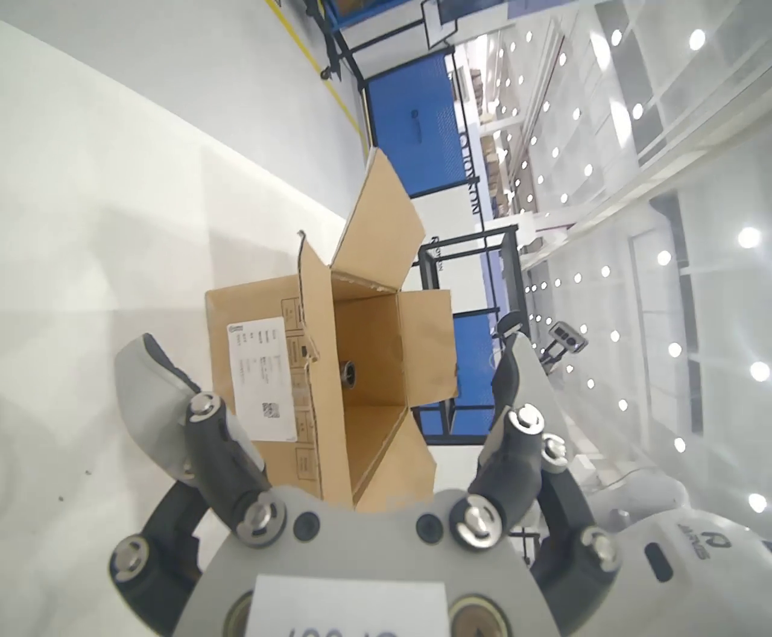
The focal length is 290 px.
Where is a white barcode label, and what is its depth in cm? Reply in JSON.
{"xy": [256, 344], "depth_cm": 30.5}
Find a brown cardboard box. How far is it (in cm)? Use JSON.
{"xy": [357, 450], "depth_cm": 37.8}
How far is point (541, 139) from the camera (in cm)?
499.1
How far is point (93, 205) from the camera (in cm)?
23.2
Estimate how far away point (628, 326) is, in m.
4.604
